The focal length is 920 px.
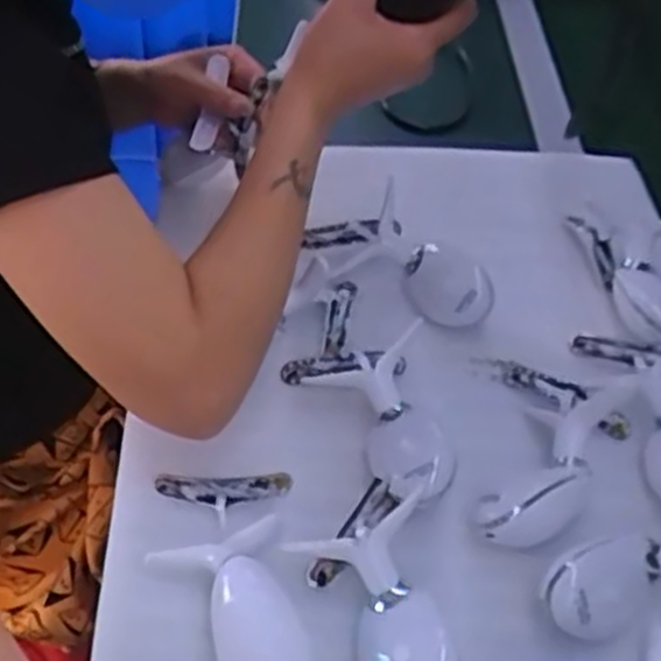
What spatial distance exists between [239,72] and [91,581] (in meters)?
0.428

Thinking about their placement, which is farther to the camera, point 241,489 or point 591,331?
point 591,331

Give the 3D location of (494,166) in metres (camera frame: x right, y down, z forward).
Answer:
(0.142, -0.144, 0.846)

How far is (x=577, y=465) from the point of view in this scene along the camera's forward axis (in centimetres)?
56.7

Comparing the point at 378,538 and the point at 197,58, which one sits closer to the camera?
the point at 378,538

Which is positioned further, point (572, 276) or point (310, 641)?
point (572, 276)

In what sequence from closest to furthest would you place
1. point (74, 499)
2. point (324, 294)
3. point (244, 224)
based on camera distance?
point (244, 224) → point (324, 294) → point (74, 499)

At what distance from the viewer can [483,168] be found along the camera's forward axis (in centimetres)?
84.4

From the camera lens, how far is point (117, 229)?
521mm

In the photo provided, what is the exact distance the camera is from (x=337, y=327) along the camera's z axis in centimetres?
66.9

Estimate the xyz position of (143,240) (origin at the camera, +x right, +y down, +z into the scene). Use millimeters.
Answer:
(-107, -52, 525)

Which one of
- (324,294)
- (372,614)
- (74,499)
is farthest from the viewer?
(74,499)

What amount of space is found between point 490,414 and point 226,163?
1.012 feet

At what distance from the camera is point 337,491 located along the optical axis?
574 millimetres

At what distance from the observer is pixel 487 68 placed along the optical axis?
1.058m

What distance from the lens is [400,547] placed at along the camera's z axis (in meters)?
0.549

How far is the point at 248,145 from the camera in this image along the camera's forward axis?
27.87 inches

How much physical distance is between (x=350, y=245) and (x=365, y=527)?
273 mm

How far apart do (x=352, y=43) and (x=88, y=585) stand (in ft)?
1.563

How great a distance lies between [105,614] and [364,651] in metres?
0.150

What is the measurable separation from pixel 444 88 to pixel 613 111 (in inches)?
17.97

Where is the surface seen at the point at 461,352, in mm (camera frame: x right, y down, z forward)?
(92, 16, 677)

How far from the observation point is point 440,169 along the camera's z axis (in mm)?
842
